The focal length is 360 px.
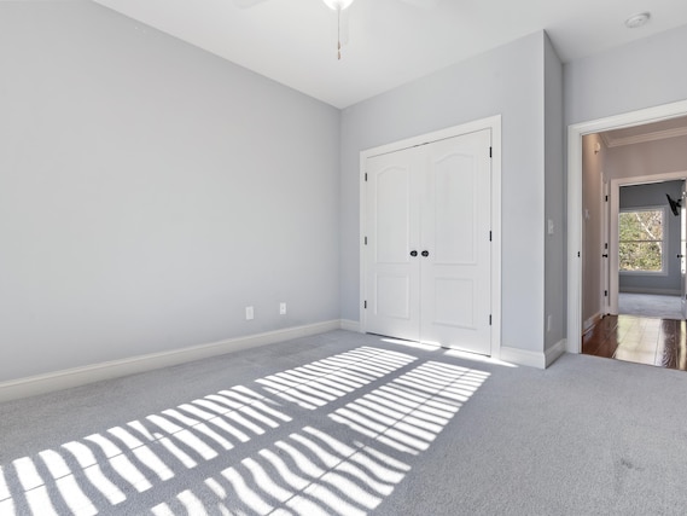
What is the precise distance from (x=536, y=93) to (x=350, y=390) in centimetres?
274

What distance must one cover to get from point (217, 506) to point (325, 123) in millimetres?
3881

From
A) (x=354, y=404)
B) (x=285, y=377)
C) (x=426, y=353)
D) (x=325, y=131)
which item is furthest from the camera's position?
(x=325, y=131)

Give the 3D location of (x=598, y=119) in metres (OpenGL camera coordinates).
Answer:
(2.24, 1.22, -3.23)

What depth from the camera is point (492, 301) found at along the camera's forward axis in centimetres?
321

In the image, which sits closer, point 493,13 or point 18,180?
point 18,180

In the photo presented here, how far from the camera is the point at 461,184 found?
3424mm

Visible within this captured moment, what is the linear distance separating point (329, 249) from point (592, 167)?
3.53 meters

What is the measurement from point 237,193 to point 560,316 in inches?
125

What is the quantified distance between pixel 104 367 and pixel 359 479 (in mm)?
2092

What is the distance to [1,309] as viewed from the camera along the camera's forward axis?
7.18 ft

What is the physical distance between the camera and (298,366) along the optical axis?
2.92m

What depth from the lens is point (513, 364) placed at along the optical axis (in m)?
3.03

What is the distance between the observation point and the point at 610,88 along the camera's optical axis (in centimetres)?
318

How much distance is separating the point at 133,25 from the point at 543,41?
320 cm

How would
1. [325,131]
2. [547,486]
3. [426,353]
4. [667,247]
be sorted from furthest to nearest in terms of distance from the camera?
[667,247] > [325,131] > [426,353] > [547,486]

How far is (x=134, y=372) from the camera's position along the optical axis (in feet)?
8.91

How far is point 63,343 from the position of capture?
2.41 meters

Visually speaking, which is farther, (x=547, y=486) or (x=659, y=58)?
(x=659, y=58)

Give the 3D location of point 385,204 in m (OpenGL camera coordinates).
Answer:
(0.47, 0.59, -4.03)

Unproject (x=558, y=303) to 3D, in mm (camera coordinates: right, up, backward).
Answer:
(1906, -407, -3256)

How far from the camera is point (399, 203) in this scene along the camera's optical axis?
12.8ft

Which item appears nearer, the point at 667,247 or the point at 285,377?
the point at 285,377
